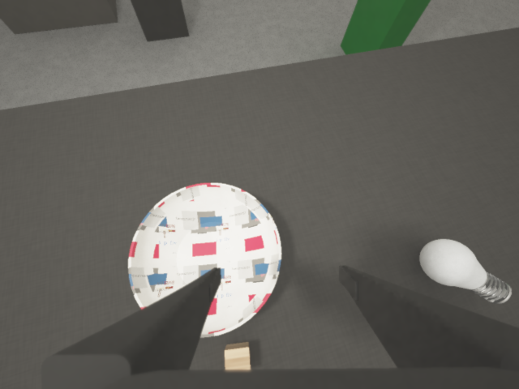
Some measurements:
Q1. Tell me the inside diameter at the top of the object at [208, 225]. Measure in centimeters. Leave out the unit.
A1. 14.1

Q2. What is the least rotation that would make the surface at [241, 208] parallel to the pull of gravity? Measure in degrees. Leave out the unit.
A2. 45

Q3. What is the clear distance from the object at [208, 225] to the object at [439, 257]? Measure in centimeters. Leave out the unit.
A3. 15.9

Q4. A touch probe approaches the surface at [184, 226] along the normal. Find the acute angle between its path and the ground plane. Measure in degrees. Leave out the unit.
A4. 54

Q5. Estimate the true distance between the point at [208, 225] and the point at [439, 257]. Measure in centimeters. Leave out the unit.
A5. 24.7

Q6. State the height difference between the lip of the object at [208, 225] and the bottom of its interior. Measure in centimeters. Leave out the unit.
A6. 3.5

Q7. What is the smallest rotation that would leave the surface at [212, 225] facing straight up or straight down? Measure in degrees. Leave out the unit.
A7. 2

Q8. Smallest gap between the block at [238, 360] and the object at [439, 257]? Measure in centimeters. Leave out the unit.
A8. 20.2

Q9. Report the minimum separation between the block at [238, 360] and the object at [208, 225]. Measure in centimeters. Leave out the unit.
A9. 2.2

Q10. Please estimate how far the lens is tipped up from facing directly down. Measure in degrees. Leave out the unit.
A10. 23

